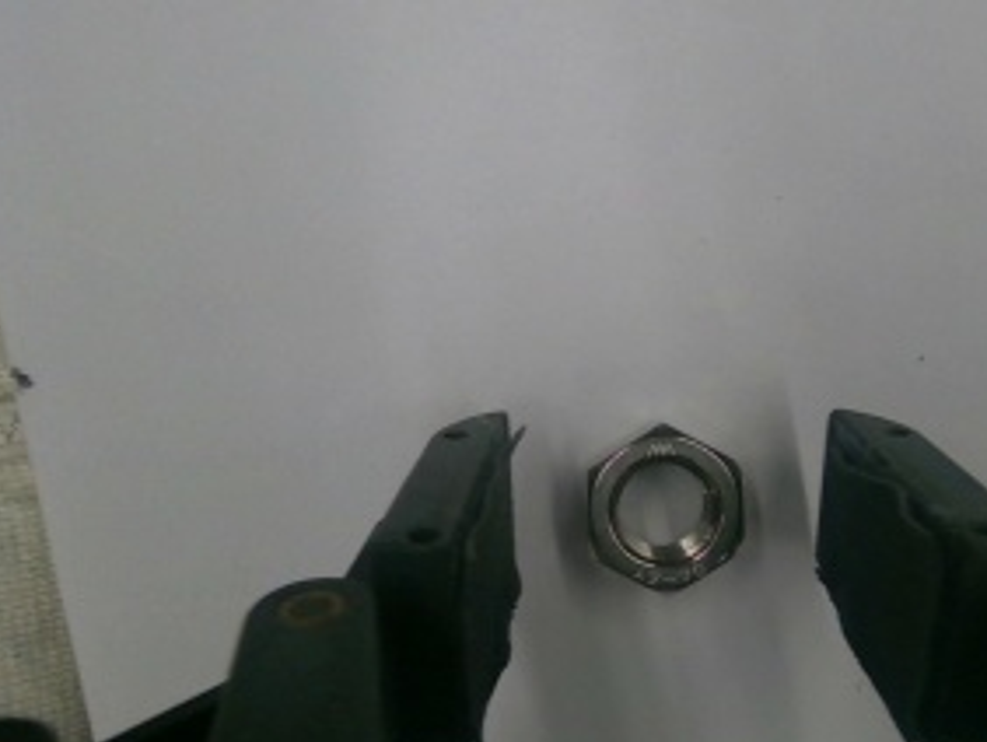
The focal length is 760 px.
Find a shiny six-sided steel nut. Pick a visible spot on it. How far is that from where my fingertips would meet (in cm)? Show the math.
Where the fingertips would meet: pixel (660, 464), depth ≈ 11.2 cm
Shiny six-sided steel nut: pixel (666, 568), depth ≈ 10.7 cm
Ahead = object depth − fingertip depth = 10.7 − 11.2 = -0.5 cm
Right of the fingertips ≈ 0.0 cm
Down from the fingertips ≈ 1.4 cm
Straight-line distance = √(ahead² + right² + down²) = √((-0.5)² + 0.0² + 1.4²) = 1.5 cm
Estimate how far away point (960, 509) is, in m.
0.070
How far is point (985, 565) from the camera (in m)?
0.064
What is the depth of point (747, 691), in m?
0.116
